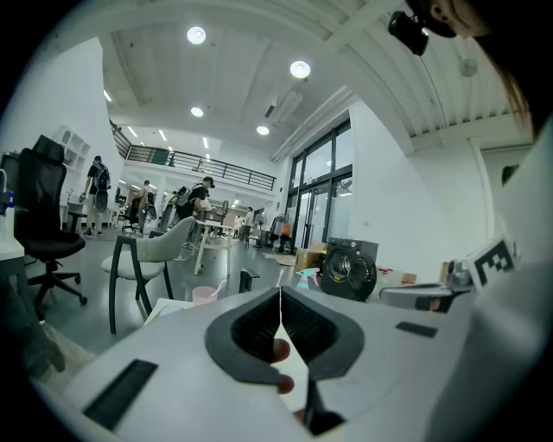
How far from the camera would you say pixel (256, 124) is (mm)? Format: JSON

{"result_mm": 5155}

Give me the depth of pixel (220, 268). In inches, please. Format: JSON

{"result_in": 82.2}

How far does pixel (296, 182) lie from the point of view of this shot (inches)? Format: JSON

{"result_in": 212.1}

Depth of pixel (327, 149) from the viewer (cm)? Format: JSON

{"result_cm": 394.4}

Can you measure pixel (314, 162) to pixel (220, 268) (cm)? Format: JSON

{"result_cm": 449.3}

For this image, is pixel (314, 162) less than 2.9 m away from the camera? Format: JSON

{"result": false}

